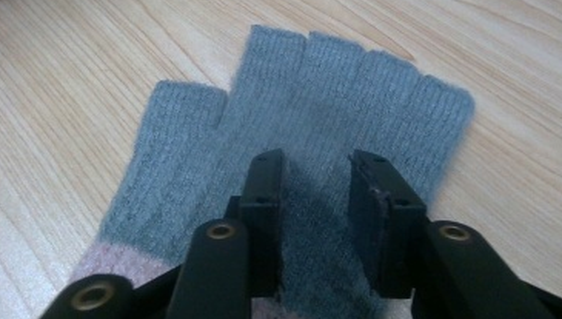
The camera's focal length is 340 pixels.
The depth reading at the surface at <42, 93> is 0.137 m.
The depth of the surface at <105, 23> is 0.154 m.
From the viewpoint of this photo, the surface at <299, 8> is 0.158 m away.
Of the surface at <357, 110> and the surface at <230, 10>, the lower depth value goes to the surface at <357, 110>.
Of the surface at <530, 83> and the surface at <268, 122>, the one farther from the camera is the surface at <530, 83>.
